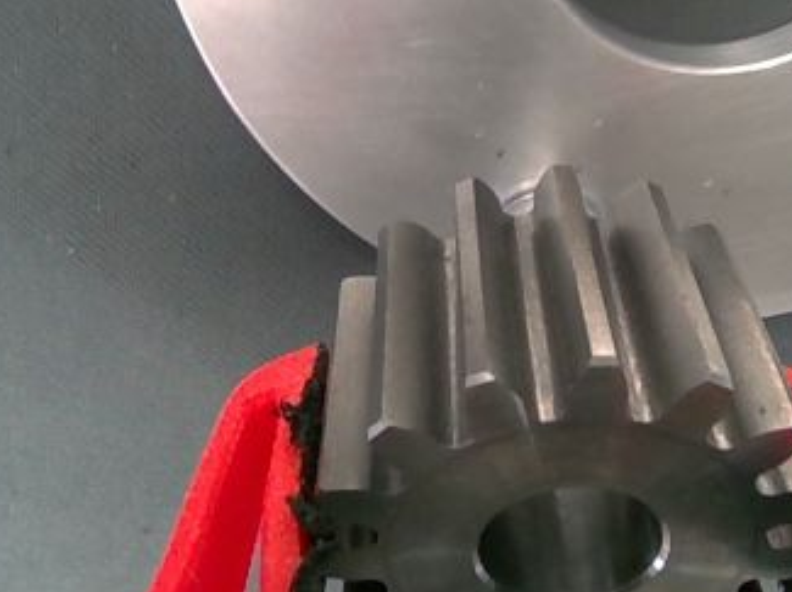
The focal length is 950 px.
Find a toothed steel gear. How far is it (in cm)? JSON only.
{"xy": [569, 468], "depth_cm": 7.3}
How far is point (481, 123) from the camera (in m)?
0.124
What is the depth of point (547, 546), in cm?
8.4
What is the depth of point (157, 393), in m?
0.158
